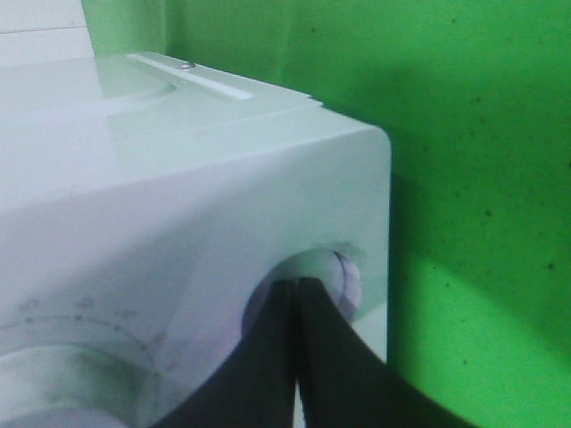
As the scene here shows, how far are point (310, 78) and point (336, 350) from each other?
114mm

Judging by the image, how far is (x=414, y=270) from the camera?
0.456 feet

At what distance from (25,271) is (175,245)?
0.088ft

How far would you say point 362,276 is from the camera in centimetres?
12.1

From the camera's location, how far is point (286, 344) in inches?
3.41

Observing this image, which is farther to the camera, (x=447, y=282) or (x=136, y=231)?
(x=447, y=282)

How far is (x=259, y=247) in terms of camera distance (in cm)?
10.2

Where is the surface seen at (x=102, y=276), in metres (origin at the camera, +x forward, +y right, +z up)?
(0.088, -0.036, -0.015)

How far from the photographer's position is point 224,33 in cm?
23.2

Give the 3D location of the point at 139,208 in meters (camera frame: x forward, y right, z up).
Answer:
(0.088, -0.029, -0.002)

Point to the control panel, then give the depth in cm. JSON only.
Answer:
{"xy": [179, 259], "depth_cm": 9.4}

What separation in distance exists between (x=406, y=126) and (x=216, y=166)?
0.06m

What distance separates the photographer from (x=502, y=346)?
4.50 inches

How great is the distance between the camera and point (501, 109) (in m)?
0.10

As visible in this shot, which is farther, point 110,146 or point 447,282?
point 447,282

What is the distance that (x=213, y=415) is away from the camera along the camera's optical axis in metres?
0.06

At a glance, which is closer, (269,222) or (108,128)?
(269,222)

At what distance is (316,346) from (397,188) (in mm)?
67
